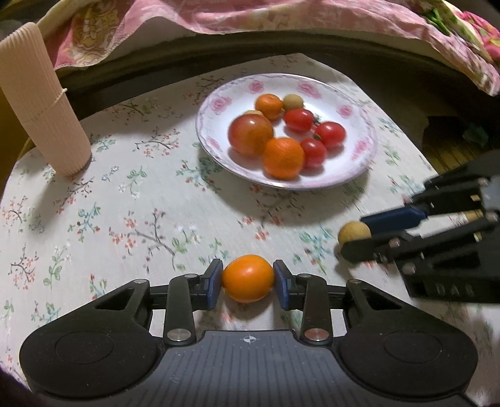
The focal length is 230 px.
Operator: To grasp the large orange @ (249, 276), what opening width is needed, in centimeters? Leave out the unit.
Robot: 3.3
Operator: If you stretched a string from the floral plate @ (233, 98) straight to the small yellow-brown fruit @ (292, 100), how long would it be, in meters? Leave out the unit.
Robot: 0.068
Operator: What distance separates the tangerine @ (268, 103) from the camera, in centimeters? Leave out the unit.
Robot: 22.8
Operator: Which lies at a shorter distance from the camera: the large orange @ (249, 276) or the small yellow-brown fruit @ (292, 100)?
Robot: large orange
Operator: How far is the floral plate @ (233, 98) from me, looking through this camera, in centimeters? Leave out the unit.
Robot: 24.8
